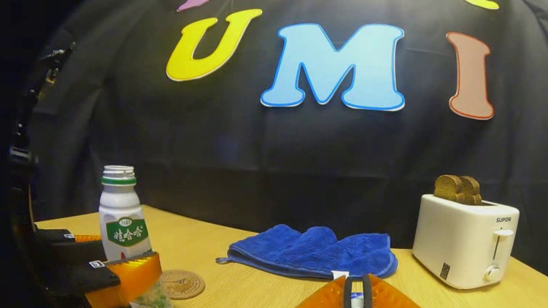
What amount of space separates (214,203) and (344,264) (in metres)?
0.42

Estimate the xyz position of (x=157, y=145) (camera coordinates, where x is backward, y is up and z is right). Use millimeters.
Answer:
(-691, 40, -384)

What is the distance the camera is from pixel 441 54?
459 millimetres

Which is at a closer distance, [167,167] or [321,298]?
[321,298]

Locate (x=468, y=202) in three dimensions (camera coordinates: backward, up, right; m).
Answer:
(-0.289, -0.092, 0.331)

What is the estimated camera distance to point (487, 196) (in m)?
0.39

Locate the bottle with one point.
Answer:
(126,237)

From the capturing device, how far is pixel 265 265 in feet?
1.22

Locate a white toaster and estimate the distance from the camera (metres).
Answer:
(465,241), 0.230 metres

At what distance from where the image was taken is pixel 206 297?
27.4cm

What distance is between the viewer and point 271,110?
1.924 feet

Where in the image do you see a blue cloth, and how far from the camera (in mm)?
[311, 250], 387 mm

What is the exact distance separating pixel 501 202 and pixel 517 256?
0.607ft

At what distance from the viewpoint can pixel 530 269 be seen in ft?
0.58

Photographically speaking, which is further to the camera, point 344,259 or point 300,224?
point 300,224

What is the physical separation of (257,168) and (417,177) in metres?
0.40

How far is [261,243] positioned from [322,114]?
358 mm

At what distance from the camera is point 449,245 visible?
263 mm

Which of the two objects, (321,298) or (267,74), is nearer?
(321,298)

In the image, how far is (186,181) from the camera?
2.180 ft

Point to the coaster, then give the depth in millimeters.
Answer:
(181, 283), 302 millimeters
